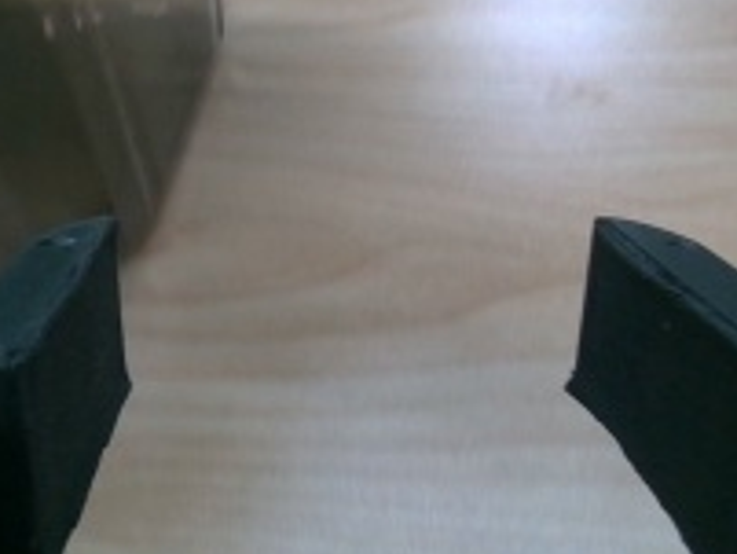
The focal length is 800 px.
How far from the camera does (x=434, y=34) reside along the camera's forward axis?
25.4 centimetres

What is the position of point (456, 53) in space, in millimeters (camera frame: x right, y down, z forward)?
(27, -70, 249)

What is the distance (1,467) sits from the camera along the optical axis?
2.68 inches

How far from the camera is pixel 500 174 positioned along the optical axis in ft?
0.724

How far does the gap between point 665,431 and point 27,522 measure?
2.48 inches

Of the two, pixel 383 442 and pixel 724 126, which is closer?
pixel 383 442

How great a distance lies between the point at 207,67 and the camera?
0.814 feet

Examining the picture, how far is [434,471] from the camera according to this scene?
175 millimetres

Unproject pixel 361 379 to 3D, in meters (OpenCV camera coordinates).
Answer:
(-0.002, 0.023, 0.187)

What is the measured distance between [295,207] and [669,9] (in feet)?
0.459

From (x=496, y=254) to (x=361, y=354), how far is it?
44 millimetres

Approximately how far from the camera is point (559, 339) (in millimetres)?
192

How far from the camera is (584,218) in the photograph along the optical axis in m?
0.212

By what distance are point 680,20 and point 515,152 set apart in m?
0.079

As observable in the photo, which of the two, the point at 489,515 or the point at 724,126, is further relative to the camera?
the point at 724,126

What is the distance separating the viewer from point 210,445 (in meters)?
0.178

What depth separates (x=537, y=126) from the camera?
0.230m

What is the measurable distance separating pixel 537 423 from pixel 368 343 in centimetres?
4.2

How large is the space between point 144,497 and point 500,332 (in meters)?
0.089

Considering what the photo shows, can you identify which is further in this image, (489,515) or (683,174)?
(683,174)

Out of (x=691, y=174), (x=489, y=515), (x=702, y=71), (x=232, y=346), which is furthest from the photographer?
(x=702, y=71)

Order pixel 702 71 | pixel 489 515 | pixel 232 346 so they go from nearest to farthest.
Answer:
pixel 489 515 < pixel 232 346 < pixel 702 71

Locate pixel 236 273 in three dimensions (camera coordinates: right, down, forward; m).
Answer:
(-0.034, -0.001, 0.204)
